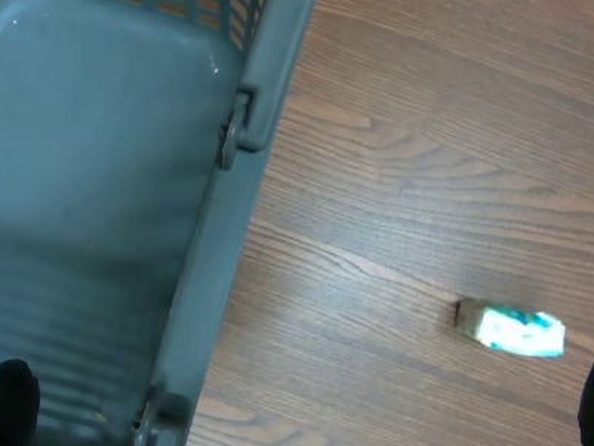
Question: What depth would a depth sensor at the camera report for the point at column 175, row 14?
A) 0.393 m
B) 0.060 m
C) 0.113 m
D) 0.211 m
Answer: A)

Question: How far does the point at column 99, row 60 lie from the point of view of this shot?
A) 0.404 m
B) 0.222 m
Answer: A)

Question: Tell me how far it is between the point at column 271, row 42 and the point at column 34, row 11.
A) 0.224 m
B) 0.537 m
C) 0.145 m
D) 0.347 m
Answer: D)

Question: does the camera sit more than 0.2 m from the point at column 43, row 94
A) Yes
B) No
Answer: A)

